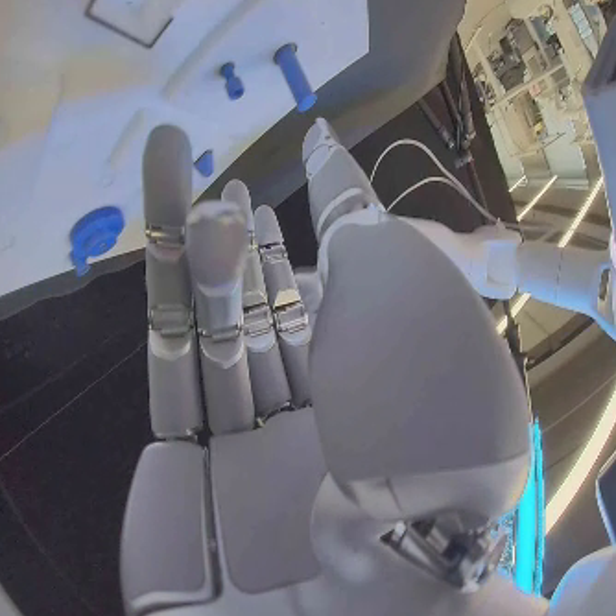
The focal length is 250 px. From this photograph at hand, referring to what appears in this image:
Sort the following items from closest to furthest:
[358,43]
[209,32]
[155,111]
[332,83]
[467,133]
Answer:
[209,32], [155,111], [358,43], [332,83], [467,133]

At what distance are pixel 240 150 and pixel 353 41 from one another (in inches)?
6.69

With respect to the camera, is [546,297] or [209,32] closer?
[209,32]

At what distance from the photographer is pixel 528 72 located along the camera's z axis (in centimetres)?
176.5

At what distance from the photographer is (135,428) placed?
70.3 cm

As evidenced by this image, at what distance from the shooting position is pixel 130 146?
153mm

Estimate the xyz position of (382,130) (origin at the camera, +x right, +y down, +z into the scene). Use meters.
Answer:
(0.202, -0.391, 0.596)

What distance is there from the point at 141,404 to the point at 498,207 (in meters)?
1.731

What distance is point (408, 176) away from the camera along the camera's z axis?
2.065 ft

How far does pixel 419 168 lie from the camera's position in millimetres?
616

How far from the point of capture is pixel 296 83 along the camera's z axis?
0.508 ft

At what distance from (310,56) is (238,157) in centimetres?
15.3

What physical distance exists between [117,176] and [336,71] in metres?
0.244

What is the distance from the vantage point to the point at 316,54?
184 mm

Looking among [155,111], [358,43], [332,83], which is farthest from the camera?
[332,83]

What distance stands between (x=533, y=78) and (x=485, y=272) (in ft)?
11.781

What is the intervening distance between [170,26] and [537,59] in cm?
388.8

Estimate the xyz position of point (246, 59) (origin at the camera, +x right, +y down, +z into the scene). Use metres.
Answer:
(-0.050, -0.142, 0.144)

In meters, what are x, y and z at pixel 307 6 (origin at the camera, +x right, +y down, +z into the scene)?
(-0.006, -0.169, 0.124)

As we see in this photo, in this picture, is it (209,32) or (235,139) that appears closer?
(209,32)

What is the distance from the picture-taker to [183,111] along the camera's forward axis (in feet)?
0.517

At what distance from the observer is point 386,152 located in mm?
605

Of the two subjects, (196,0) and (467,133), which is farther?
(467,133)
